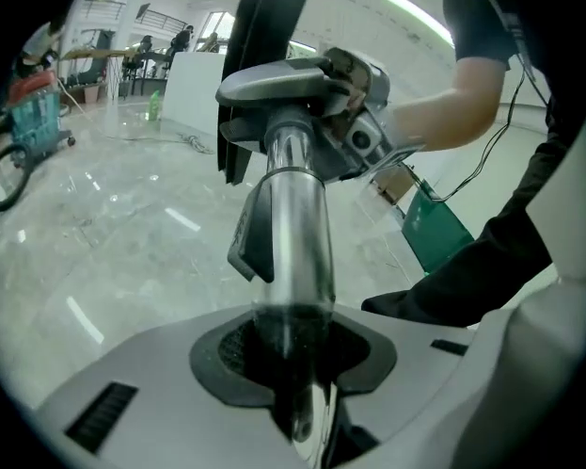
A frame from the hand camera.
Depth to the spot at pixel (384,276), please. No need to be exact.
Its depth is about 63 centimeters.
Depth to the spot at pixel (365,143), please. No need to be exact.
Its depth is about 11 centimeters.
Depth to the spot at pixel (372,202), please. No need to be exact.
Its depth is about 159 centimeters.
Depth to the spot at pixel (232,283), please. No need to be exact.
Its depth is about 29 centimeters.
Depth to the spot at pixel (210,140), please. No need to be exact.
Its depth is about 73 centimeters.
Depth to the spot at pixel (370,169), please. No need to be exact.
Its depth is about 12 centimeters.
